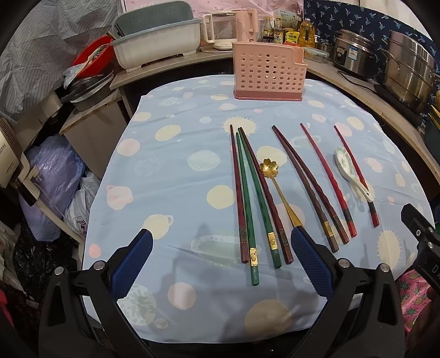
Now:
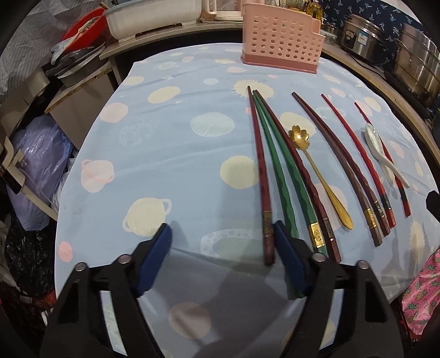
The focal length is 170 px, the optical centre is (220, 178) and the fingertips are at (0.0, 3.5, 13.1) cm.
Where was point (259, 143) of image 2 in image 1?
[237, 175]
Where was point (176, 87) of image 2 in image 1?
[177, 126]
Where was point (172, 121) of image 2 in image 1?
[174, 157]
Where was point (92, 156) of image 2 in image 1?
[114, 183]
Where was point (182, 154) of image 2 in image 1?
[181, 184]
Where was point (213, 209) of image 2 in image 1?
[201, 222]
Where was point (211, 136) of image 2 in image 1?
[202, 170]
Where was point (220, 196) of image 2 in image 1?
[206, 213]
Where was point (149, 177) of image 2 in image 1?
[158, 200]
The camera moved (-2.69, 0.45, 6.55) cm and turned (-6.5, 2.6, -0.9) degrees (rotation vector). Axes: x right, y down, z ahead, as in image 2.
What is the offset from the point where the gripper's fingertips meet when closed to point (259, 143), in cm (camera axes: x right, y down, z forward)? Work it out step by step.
Same point in image 1: (237, 175)
Lens distortion: too large to triangulate
Estimated depth ≈ 16.6 cm
Right of the camera ≈ 4.0 cm
Down from the camera ≈ -3.6 cm
From the fingertips = (right, down, depth) − fingertips = (4.0, -3.6, 16.6) − (0.0, 3.5, 13.1) = (4.0, -7.1, 3.5) cm
Would closing now pinch that exact spot? no
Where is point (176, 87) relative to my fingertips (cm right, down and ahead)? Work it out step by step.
Same point in image 1: (177, 126)
Lens distortion: too large to triangulate
Estimated depth ≈ 23.7 cm
Right of the camera ≈ -7.0 cm
Down from the camera ≈ -14.6 cm
From the fingertips = (right, down, depth) − fingertips = (-7.0, -14.6, 23.7) − (0.0, 3.5, 13.1) = (-7.0, -18.1, 10.6) cm
Would closing now pinch that exact spot? no
